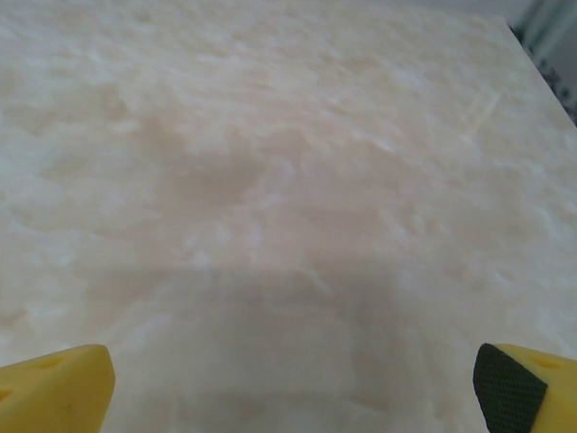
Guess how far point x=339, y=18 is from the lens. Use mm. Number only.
369
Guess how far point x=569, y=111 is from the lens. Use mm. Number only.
368
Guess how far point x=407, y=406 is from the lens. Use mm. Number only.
172
